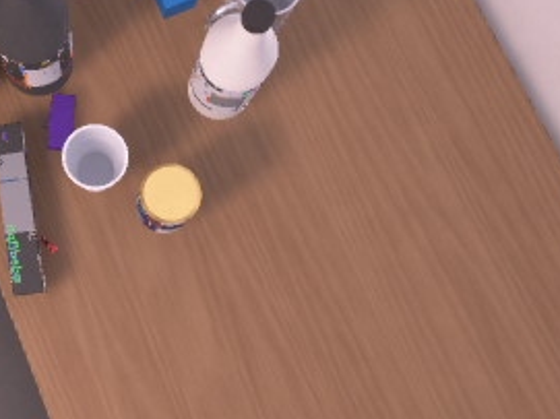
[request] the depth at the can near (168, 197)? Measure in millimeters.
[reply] 1015 millimetres
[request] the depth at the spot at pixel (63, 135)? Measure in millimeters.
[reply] 1105 millimetres
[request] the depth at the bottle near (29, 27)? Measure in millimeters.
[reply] 878 millimetres
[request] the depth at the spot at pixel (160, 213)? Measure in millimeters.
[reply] 1011 millimetres
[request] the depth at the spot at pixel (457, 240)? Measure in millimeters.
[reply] 1194 millimetres
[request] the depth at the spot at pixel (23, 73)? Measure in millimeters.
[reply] 1010 millimetres
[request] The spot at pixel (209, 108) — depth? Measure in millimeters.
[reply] 1112 millimetres
